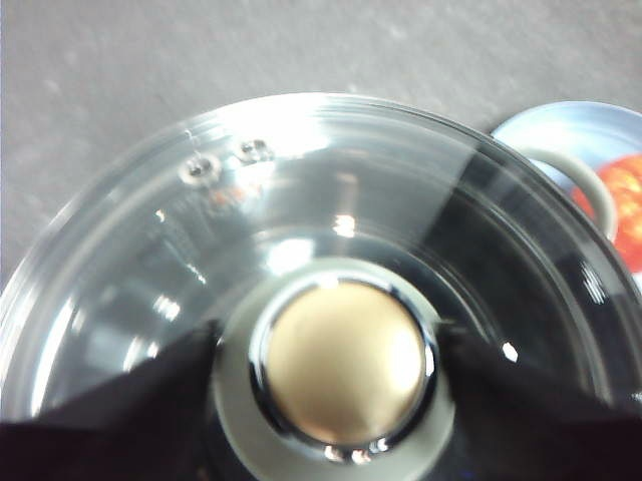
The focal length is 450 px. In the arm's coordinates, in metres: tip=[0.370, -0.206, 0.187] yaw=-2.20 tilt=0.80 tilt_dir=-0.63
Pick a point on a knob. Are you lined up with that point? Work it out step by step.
Knob: pixel (346, 364)
Going straight down, the gripper lands at: (328, 333)
Error right in the picture: about 0.004 m
Error up in the picture: about -0.013 m
Picture right, in the arm's axes = (cos(yaw), sin(yaw)) = (cos(-2.20), sin(-2.20)) = (-0.589, -0.808)
Picture up, in the arm's axes = (-sin(yaw), cos(yaw)) = (0.808, -0.589)
Move = error right * picture right + error up * picture up = 0.004 * (-0.589, -0.808) + (-0.013) * (0.808, -0.589) = (-0.013, 0.004) m
Goal = tip + move = (0.370, -0.206) + (-0.013, 0.004) = (0.357, -0.202) m
Length of the move = sqrt((-0.013)^2 + 0.004^2) = 0.014 m
Lined up (within 0.02 m)? 0.014 < 0.02, so yes
